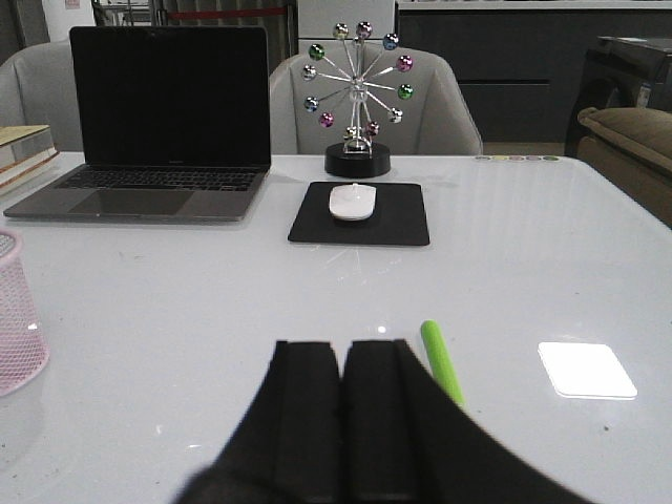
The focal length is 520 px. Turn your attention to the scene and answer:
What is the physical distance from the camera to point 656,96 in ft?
5.234

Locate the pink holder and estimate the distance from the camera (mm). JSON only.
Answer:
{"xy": [19, 314], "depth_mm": 369}

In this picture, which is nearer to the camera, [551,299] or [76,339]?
[76,339]

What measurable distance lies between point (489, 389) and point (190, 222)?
1.359ft

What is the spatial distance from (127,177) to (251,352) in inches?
18.28

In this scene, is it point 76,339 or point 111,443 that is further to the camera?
point 76,339

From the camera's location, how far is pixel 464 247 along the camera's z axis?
0.577 meters

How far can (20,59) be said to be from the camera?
114.2cm

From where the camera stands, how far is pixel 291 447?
81 mm

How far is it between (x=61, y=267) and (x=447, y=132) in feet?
2.217

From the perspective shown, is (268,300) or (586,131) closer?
(268,300)

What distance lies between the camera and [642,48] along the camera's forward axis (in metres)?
1.697

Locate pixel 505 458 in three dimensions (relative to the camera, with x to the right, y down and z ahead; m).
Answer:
(0.026, 0.033, 0.078)

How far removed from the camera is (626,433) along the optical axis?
0.335m

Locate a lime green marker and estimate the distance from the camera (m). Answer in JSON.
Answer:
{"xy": [442, 360], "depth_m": 0.388}

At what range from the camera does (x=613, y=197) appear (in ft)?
2.319

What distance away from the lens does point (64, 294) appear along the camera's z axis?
1.617ft

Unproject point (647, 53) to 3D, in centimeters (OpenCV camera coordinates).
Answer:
(100.0, -59.3, 165.5)

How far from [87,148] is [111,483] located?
0.654 m
